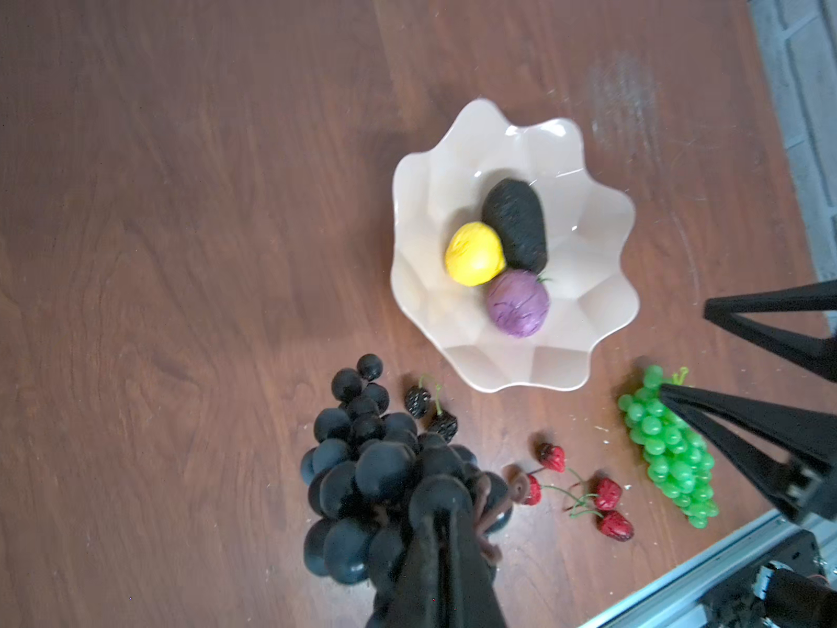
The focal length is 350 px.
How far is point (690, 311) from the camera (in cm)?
46.2
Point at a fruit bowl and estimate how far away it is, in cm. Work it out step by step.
Pixel: (444, 179)
Opposite edges: (512, 124), (516, 384)
Span in the image = √((516 − 512)² + (384 − 124)²) = 260 px
Real span ≈ 23.8 cm
Distance = focal length × real span / span in the image = 350 × 23.8 / 260 = 32.0 cm
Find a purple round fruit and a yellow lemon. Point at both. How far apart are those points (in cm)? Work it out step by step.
Purple round fruit: at (518, 302), depth ≈ 31.9 cm
Yellow lemon: at (476, 260), depth ≈ 32.1 cm
Difference across the image ≈ 5.2 cm
Depth difference = 32.1 − 31.9 = 0.2 cm
Total distance = √(difference across the image² + depth difference²) = √(5.2² + 0.2²) = 5.2 cm
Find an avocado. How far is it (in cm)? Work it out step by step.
Pixel: (511, 208)
Opposite edges: (496, 185), (543, 268)
Span in the image = √((543 − 496)² + (268 − 185)²) = 95 px
Real span ≈ 8.8 cm
Distance = focal length × real span / span in the image = 350 × 8.8 / 95 = 32.4 cm
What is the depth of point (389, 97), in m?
0.362
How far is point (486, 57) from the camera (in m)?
0.401
